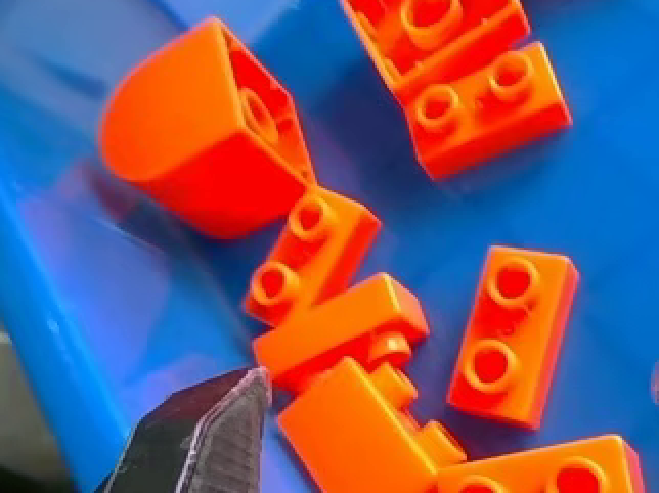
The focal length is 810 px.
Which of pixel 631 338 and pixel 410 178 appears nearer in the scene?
pixel 631 338

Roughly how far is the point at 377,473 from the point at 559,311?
1.74 inches

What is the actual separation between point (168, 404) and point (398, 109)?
0.115 meters

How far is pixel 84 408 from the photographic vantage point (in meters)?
0.121

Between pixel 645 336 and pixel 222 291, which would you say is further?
pixel 222 291

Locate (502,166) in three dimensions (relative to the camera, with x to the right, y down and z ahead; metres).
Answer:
(0.037, -0.017, 0.171)

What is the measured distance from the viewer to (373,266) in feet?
0.575

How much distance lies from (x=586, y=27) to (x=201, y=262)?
101 millimetres

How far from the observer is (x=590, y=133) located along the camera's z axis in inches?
6.49

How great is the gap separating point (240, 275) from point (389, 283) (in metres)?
0.046

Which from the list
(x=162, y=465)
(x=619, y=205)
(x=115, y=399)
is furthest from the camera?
(x=619, y=205)

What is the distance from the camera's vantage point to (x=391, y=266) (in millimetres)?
173

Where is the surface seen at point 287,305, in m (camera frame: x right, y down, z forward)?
(-0.008, 0.012, 0.166)

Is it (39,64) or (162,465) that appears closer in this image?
(162,465)

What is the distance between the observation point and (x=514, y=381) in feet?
0.453

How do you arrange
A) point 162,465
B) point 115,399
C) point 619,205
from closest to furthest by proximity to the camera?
1. point 162,465
2. point 115,399
3. point 619,205

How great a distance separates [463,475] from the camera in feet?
0.419

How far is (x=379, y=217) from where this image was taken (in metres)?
0.180

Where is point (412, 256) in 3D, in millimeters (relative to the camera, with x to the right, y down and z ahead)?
(18, 2, 172)

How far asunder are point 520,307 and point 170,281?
0.075 meters

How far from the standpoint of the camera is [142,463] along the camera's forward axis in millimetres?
73

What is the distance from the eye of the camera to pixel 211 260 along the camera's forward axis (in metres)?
0.193
